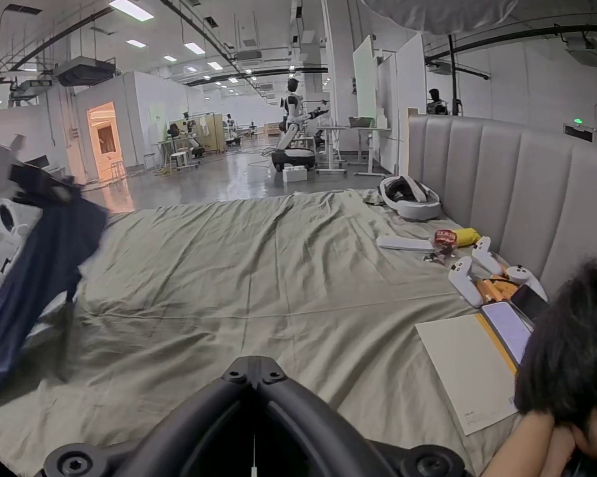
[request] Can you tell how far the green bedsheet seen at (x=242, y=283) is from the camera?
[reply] ~0.53m
